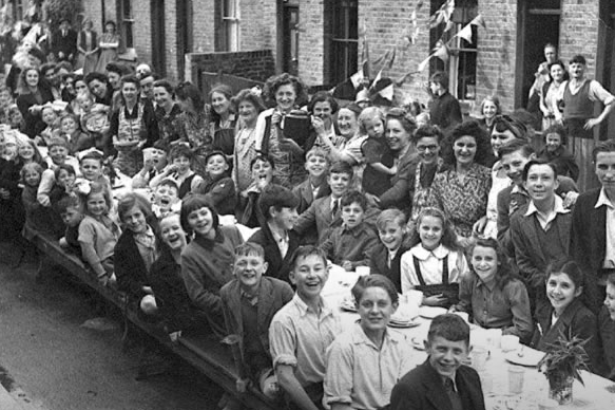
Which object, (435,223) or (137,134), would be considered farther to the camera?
(137,134)

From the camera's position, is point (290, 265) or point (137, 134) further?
point (137, 134)

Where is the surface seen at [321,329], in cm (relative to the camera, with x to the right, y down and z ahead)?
(8, 71, 625)

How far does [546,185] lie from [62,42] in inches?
776

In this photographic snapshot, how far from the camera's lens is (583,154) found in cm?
1138

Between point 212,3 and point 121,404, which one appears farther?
point 212,3

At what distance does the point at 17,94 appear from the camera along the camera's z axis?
17.3 metres

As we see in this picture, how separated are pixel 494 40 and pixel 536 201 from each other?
762cm

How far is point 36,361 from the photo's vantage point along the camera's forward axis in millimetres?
9269

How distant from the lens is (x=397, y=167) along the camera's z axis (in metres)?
9.35

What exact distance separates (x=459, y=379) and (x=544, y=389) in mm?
828

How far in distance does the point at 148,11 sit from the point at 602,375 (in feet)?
66.0

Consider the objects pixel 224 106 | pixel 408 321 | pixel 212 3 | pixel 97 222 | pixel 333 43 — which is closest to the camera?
pixel 408 321

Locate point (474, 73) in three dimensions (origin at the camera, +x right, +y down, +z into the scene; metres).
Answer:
(2.32, -1.83, 15.14)

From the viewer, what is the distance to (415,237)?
308 inches

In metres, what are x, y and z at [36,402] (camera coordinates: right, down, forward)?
(-2.06, 1.50, 8.28)

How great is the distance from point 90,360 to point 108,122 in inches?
229

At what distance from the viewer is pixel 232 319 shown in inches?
271

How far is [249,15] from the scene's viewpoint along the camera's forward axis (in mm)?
20927

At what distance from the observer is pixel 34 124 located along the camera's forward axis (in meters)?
15.3

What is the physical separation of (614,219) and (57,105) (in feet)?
35.7

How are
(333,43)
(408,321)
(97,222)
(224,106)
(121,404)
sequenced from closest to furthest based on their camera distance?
(408,321) → (121,404) → (97,222) → (224,106) → (333,43)

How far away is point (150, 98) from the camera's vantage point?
1363cm
